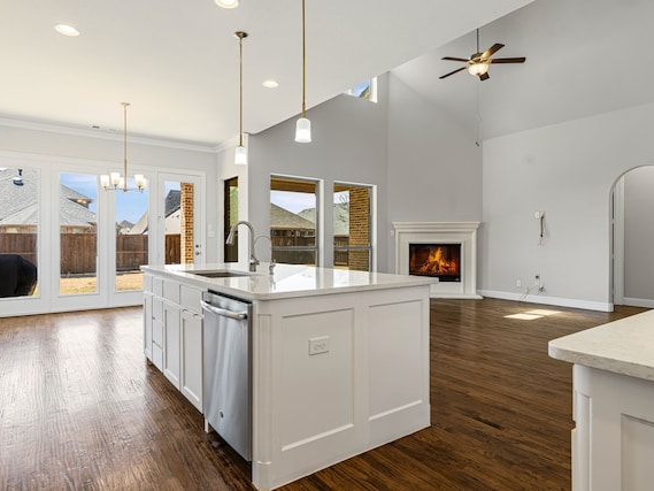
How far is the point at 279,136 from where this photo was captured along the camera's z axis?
670cm

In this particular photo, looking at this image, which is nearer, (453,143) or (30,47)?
(30,47)

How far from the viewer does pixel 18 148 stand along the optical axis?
566 centimetres

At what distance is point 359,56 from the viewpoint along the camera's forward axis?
374 centimetres

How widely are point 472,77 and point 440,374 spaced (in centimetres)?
523

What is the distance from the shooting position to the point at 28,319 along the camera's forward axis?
5.53m

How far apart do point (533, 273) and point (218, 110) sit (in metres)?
5.76

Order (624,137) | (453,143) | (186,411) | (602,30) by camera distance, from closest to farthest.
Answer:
(186,411), (602,30), (624,137), (453,143)

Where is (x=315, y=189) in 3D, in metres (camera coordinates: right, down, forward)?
(-0.21, -1.02, 7.31)

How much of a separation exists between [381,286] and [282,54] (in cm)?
260

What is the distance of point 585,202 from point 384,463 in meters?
6.07

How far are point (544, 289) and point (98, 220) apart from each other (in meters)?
7.40

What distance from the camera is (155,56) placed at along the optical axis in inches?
147

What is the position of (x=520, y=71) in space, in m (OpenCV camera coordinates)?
(2.89, -2.61, 6.16)

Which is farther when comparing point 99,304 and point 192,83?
point 99,304

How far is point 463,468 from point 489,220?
251 inches

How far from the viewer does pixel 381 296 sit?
221 cm

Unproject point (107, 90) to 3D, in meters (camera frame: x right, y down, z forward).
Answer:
(-2.50, -1.77, 4.55)

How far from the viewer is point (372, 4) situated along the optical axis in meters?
2.90

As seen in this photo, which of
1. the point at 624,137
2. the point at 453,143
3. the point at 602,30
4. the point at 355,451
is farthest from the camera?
the point at 453,143

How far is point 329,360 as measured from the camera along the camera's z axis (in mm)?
2026

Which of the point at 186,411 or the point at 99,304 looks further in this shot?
the point at 99,304

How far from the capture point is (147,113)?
17.6 feet
